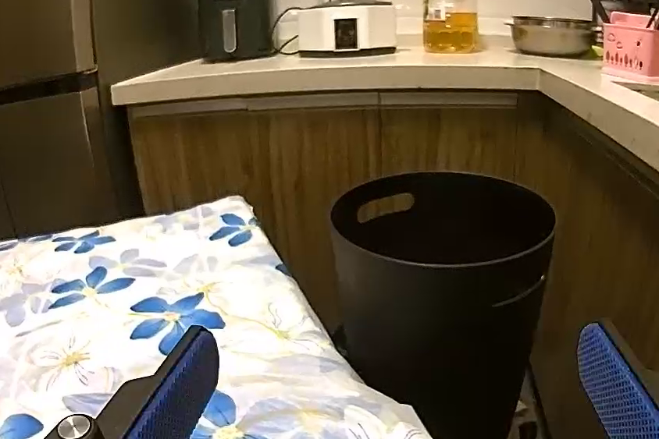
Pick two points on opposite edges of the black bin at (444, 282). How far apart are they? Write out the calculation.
Actual size ≈ 19.5 cm
Opposite edges: (338, 295), (533, 337)
Apparent size = √((533 − 338)² + (337 − 295)²) = 199 px
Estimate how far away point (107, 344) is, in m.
0.355
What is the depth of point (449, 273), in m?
0.367
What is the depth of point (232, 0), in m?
1.202
